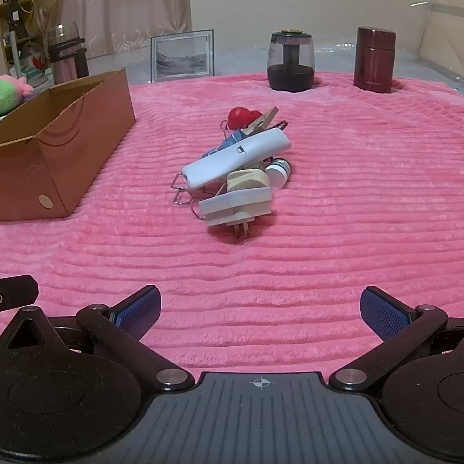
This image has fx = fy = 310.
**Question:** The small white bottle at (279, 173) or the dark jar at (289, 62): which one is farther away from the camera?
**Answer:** Out of the small white bottle at (279, 173) and the dark jar at (289, 62), the one further from the camera is the dark jar.

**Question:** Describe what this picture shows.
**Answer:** A black gripper reaches over a ribbed pink surface with a pile of small objects in the middle, an open box on the left, and a few containers and a framed picture at the back.

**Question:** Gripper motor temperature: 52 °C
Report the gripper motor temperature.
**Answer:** 52 °C

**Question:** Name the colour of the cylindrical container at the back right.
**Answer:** It is dark maroon.

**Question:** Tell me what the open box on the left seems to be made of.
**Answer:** It seems to be made of cardboard.

